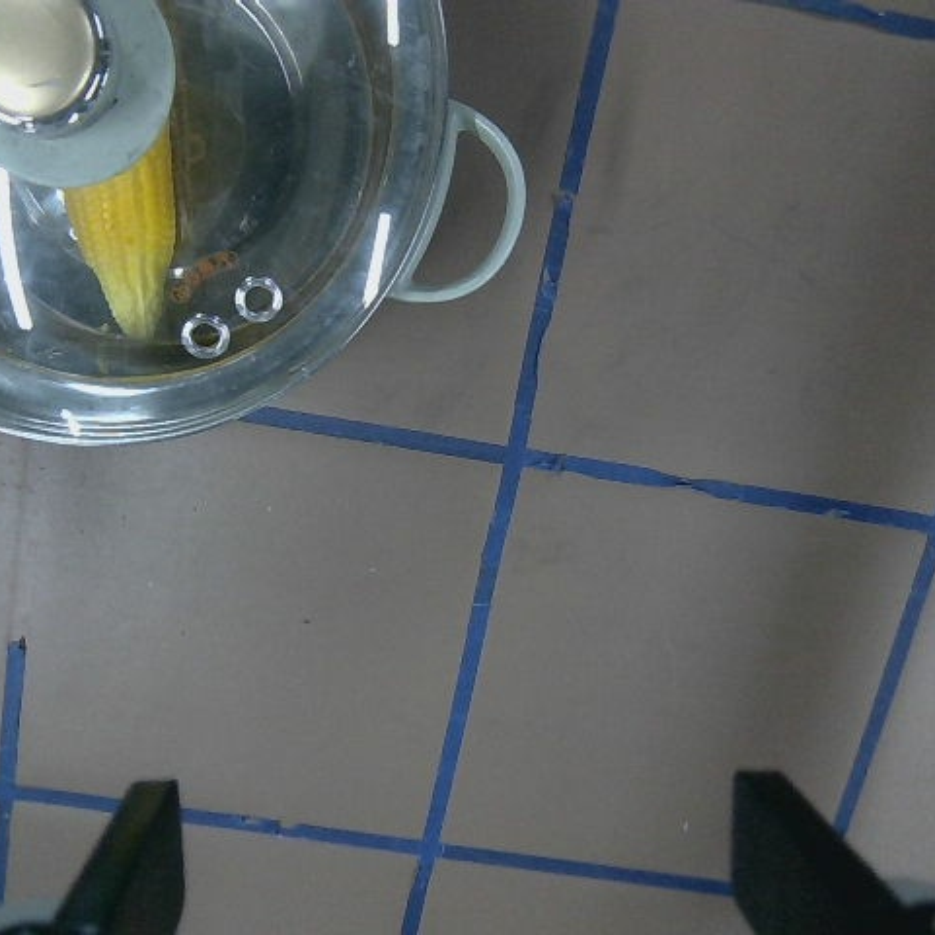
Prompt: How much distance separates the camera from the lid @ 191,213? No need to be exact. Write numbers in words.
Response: forty-one centimetres

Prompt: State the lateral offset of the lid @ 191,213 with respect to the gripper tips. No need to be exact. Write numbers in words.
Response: ten centimetres to the left

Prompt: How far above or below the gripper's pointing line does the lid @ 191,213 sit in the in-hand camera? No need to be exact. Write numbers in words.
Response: fourteen centimetres up

